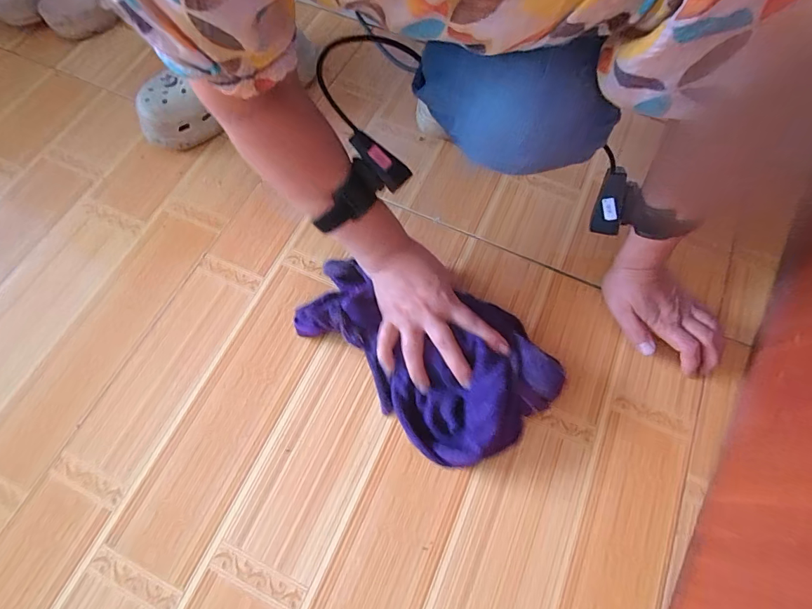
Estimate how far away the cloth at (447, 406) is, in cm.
44.8
